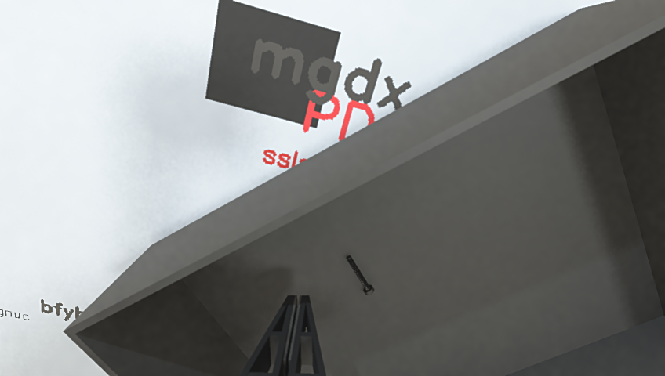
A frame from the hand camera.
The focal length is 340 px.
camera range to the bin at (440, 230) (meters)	0.171
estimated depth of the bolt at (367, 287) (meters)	0.179
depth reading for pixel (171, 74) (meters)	0.149
